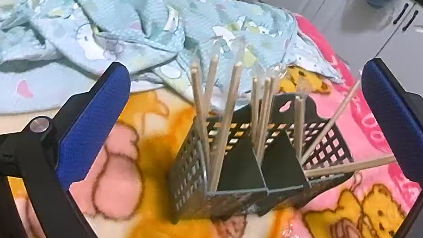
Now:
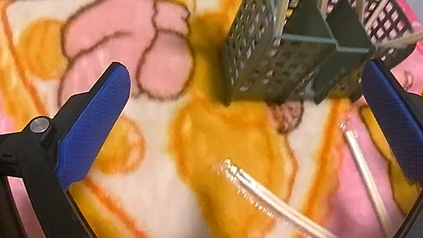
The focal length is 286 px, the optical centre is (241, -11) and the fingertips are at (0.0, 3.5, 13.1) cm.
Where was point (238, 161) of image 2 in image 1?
out of view
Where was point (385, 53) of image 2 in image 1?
[324, 179]
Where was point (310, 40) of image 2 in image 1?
[241, 192]
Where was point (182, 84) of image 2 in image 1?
[133, 207]
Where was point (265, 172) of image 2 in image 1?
out of view
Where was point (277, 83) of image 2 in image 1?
[218, 209]
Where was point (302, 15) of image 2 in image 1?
[237, 160]
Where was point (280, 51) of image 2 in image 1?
[215, 198]
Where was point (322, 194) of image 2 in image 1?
out of view
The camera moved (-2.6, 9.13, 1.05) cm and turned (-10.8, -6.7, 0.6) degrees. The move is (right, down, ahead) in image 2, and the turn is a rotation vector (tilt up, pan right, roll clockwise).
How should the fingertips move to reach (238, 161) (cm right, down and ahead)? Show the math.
Match in image 1: out of view, so can't triangulate
Depth by eye ≈ 21.7 cm
Right of the camera ≈ -0.3 cm
Down from the camera ≈ 15.1 cm
From the fingertips = (right, down, depth) - fingertips = (-0.3, 15.1, 21.7) - (0.0, 3.5, 13.1) = (-0.3, 11.6, 8.6) cm
Would closing now pinch that exact spot? no
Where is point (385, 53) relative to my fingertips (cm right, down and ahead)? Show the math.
Match in image 1: (324, 179)
Lens distortion: too large to triangulate
Depth by eye ≈ 25.1 cm
Right of the camera ≈ 14.2 cm
Down from the camera ≈ 6.3 cm
From the fingertips = (right, down, depth) - fingertips = (14.2, 6.3, 25.1) - (0.0, 3.5, 13.1) = (14.2, 2.8, 12.0) cm
Would closing now pinch that exact spot? no
